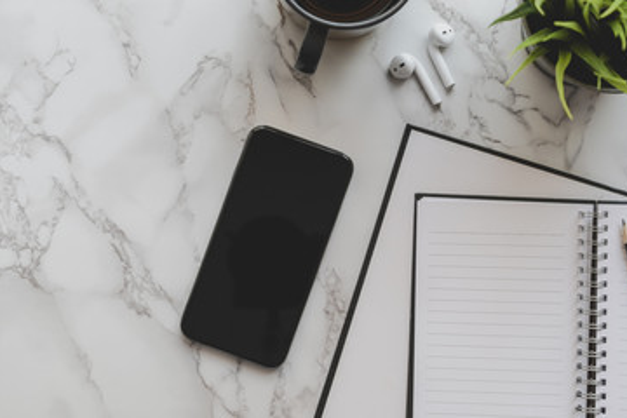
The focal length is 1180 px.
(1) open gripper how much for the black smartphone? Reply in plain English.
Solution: I'd say 0.070 meters.
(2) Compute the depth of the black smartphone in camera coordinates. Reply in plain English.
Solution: Maybe 0.752 meters.
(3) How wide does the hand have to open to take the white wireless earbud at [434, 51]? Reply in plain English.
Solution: Around 0.015 meters, I'd say.
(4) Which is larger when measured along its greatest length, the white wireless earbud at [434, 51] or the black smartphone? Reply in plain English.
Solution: Larger one: the black smartphone.
